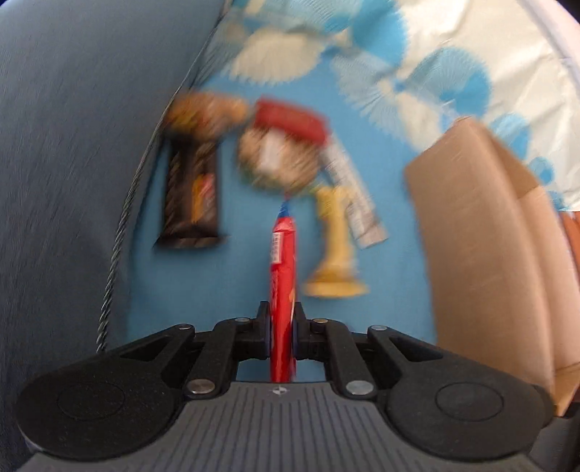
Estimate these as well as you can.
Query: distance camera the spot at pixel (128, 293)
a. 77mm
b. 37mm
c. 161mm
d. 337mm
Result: c
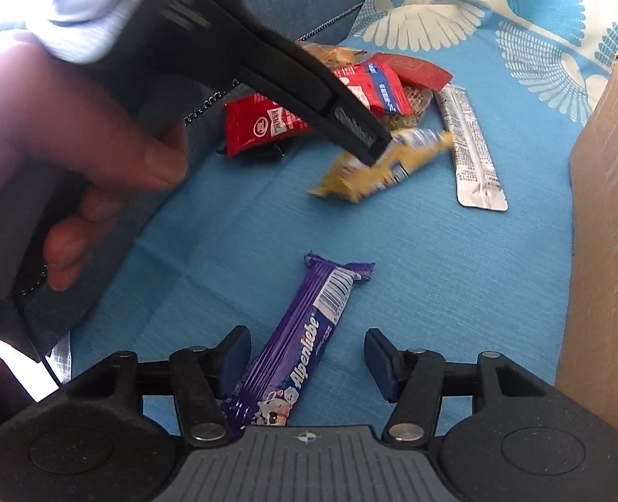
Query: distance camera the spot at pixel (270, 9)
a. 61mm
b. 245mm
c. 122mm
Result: b
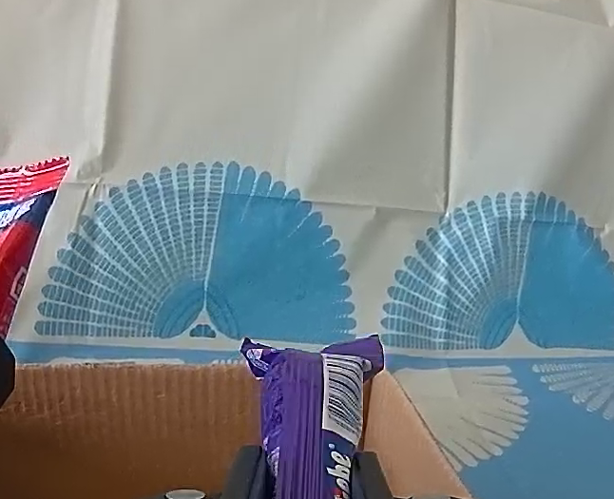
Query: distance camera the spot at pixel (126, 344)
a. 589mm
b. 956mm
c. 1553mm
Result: a
